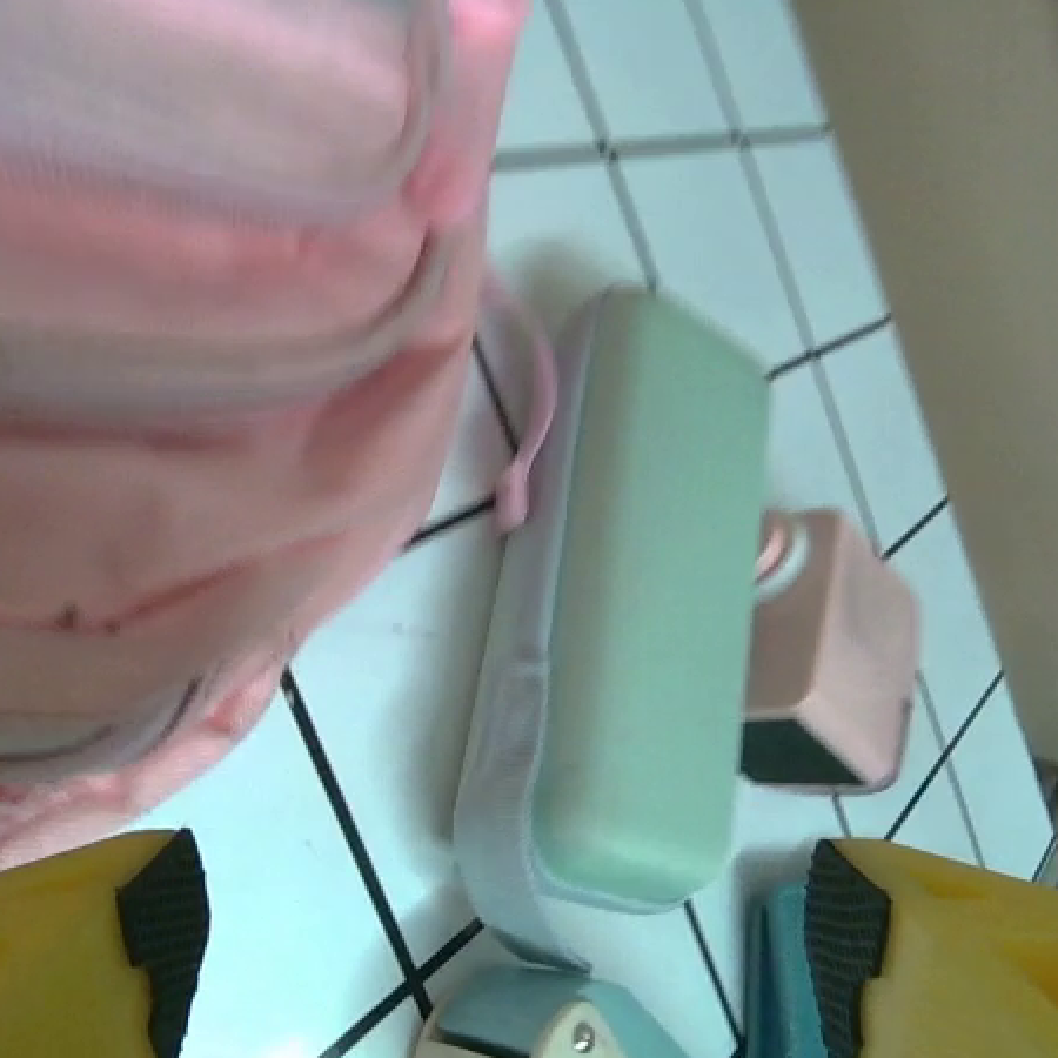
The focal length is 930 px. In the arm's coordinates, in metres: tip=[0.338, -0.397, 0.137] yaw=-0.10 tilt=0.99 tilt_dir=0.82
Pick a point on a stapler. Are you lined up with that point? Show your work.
Stapler: pixel (556, 1045)
Spot straight below the gripper: (72, 836)
Offset right in the picture ~ 0.095 m
Offset up in the picture ~ -0.046 m
Picture right, in the arm's axes = (cos(yaw), sin(yaw)) = (cos(-0.10), sin(-0.10)) = (0.995, -0.100)
Picture up, in the arm's axes = (-sin(yaw), cos(yaw)) = (0.100, 0.995)
Move = offset right * picture right + offset up * picture up = 0.095 * (0.995, -0.100) + (-0.046) * (0.100, 0.995) = (0.090, -0.055) m
New position = tip + move = (0.338, -0.397) + (0.090, -0.055) = (0.428, -0.452) m
Distance to move = sqrt(0.090**2 + (-0.055)**2) = 0.105 m
Lined up (within 0.02 m)? 0.105 >= 0.02, so no
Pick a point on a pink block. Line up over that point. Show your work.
Pink block: pixel (838, 657)
Spot straight below the gripper: (72, 836)
Offset right in the picture ~ 0.202 m
Offset up in the picture ~ 0.048 m
Picture right, in the arm's axes = (cos(yaw), sin(yaw)) = (cos(-0.10), sin(-0.10)) = (0.995, -0.100)
Picture up, in the arm's axes = (-sin(yaw), cos(yaw)) = (0.100, 0.995)
Move = offset right * picture right + offset up * picture up = 0.202 * (0.995, -0.100) + 0.048 * (0.100, 0.995) = (0.206, 0.028) m
New position = tip + move = (0.338, -0.397) + (0.206, 0.028) = (0.544, -0.369) m
Distance to move = sqrt(0.206**2 + 0.028**2) = 0.208 m
Lined up before moving (within 0.02 m)? 0.208 >= 0.02, so no
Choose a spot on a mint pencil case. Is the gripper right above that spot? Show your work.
Mint pencil case: pixel (638, 610)
Spot straight below the gripper: (72, 836)
Offset right in the picture ~ 0.118 m
Offset up in the picture ~ 0.054 m
Picture right, in the arm's axes = (cos(yaw), sin(yaw)) = (cos(-0.10), sin(-0.10)) = (0.995, -0.100)
Picture up, in the arm's axes = (-sin(yaw), cos(yaw)) = (0.100, 0.995)
Move = offset right * picture right + offset up * picture up = 0.118 * (0.995, -0.100) + 0.054 * (0.100, 0.995) = (0.123, 0.042) m
New position = tip + move = (0.338, -0.397) + (0.123, 0.042) = (0.461, -0.355) m
Distance to move = sqrt(0.123**2 + 0.042**2) = 0.130 m
Lined up (within 0.02 m)? 0.130 >= 0.02, so no
